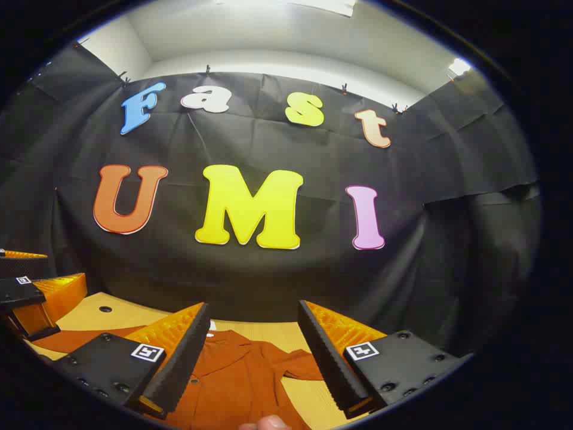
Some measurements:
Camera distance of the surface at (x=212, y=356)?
Somewhere near 34.7 centimetres.
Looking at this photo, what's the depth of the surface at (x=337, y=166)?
Maybe 79.9 centimetres.
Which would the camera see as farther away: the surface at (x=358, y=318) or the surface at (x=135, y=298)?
The surface at (x=358, y=318) is farther.
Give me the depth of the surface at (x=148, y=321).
Estimated at 43.6 centimetres.
